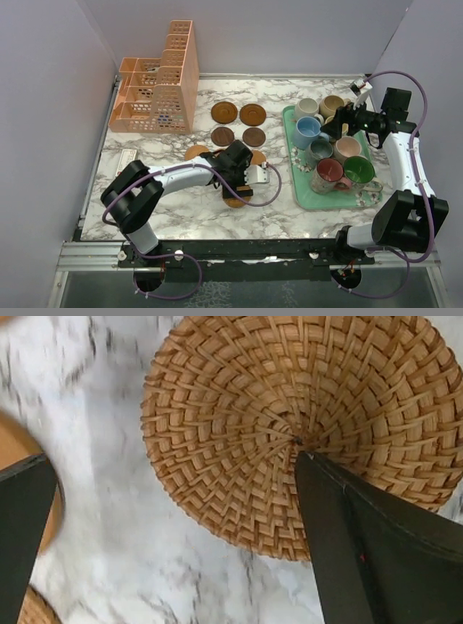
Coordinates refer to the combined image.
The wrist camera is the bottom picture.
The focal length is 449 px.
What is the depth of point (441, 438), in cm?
13.9
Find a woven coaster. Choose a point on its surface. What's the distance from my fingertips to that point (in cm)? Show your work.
Where the fingertips would meet: pixel (174, 462), depth ≈ 14.9 cm
Woven coaster: pixel (306, 389), depth ≈ 14.3 cm
Forward = object depth − fingertip depth = 14.3 − 14.9 = -0.6 cm
Right of the fingertips ≈ 4.3 cm
Down from the fingertips ≈ -2.4 cm
Straight-line distance = √(forward² + right² + down²) = √((-0.6)² + 4.3² + (-2.4)²) = 5.0 cm
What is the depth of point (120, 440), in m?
0.173
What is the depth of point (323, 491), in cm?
12.1
